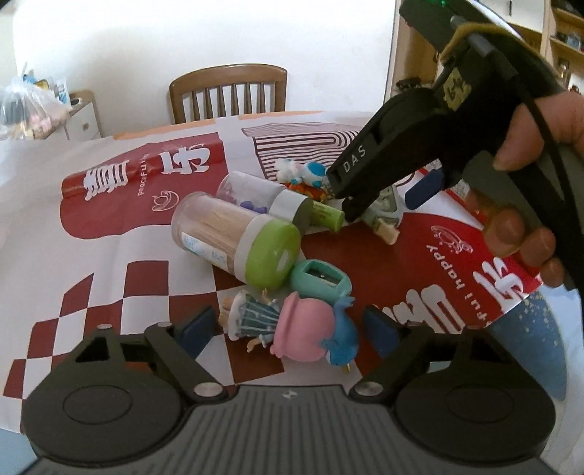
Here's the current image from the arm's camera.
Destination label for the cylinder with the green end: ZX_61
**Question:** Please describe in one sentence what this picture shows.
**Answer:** The picture shows several small colourful objects on a table with a patterned red, white and black surface, with a hand holding a black device on the right and a wooden chair in the background.

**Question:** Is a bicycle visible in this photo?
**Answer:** No, none is visible.

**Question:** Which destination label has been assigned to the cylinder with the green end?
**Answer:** ZX_61

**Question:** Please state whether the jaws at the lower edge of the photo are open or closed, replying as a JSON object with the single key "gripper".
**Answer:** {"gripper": "open"}

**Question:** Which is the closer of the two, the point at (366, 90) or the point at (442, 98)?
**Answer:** the point at (442, 98)

